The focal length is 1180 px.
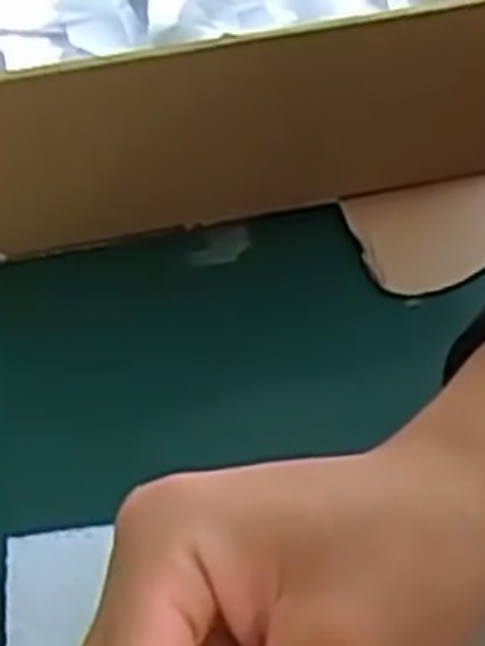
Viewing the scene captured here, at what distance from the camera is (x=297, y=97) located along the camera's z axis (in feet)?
1.272

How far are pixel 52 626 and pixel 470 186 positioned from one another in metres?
0.225

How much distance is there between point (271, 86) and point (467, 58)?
6.7 centimetres

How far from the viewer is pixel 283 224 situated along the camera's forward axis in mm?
420

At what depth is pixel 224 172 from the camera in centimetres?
40.6

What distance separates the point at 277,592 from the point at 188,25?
0.706 feet

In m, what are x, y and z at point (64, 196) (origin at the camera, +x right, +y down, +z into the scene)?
(-0.059, -0.042, 0.401)

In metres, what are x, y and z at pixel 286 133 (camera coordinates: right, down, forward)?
(0.015, -0.063, 0.398)

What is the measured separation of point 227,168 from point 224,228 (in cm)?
2.4

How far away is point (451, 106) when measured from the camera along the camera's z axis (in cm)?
40.4

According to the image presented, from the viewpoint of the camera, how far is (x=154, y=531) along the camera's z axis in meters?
0.236

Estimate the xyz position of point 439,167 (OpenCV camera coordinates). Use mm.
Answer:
(71, -56, 424)

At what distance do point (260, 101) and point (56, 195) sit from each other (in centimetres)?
7.5

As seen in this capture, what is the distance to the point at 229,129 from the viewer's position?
392 millimetres

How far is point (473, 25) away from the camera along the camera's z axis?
0.384 meters

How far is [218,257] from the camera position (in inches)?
16.28

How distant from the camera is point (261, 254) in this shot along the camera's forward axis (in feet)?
1.356
